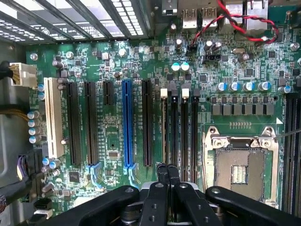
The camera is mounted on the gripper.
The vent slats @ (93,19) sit 14.6 cm from the camera.
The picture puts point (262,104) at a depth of 18.0 cm.
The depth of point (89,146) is 20.0 cm.
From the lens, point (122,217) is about 9.4 cm away.
